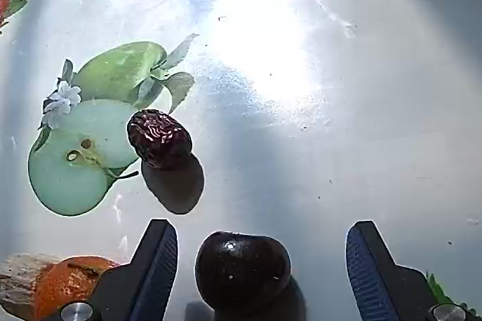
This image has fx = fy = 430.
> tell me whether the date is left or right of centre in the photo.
left
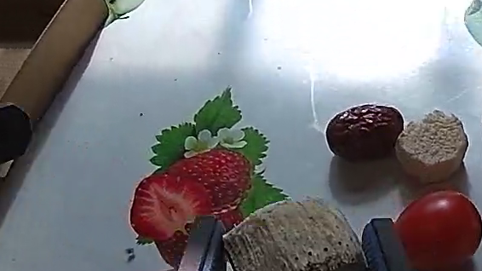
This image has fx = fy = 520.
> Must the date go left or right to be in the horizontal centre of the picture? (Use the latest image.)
left
